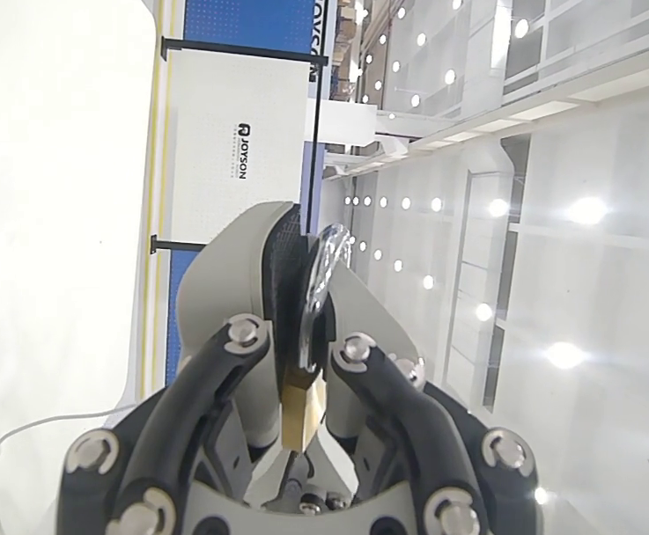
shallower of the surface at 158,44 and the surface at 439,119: the surface at 158,44
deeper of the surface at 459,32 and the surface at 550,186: the surface at 459,32
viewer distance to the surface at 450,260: 7.16 m
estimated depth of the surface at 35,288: 0.36 m
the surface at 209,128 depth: 3.07 m
